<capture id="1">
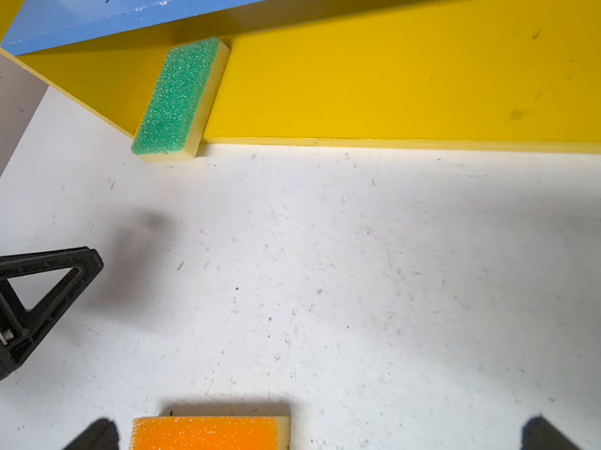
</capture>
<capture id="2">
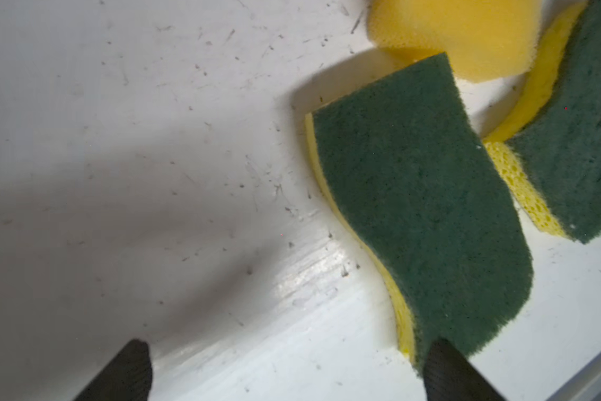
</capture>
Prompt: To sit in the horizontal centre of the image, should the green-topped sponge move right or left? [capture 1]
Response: right

